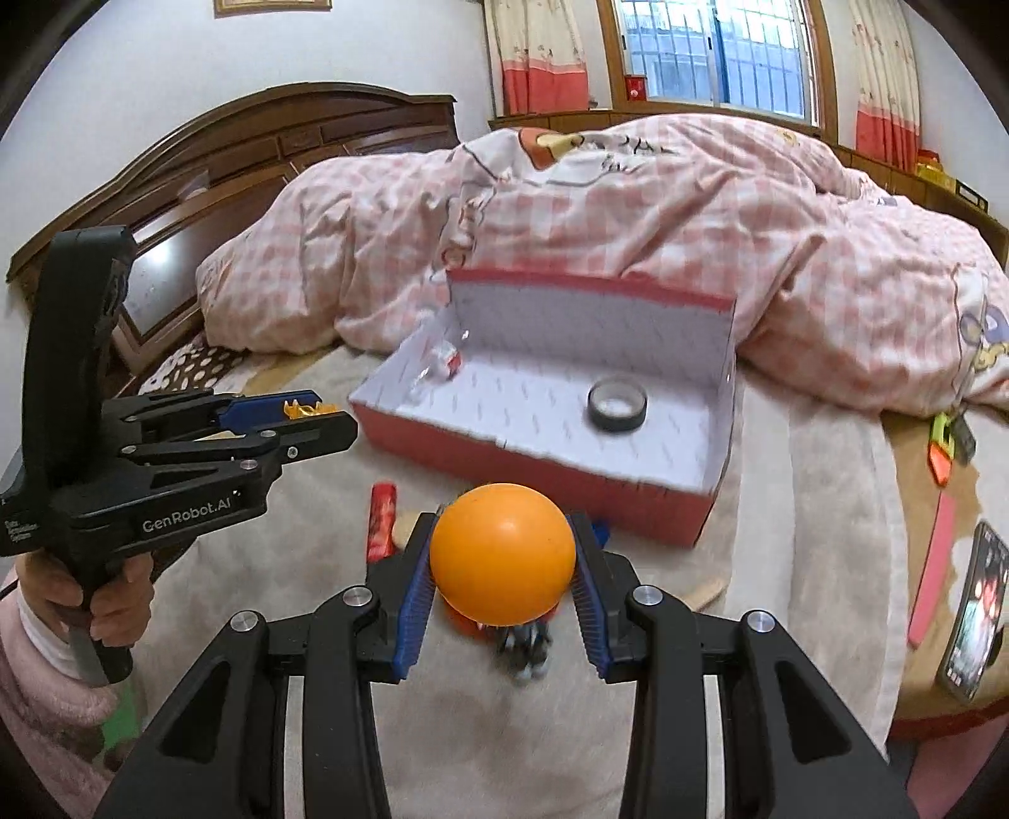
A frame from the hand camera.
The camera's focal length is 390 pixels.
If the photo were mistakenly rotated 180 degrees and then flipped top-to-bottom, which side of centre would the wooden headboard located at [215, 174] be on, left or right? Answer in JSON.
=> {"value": "right"}
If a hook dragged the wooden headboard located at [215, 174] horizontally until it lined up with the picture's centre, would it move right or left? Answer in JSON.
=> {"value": "right"}
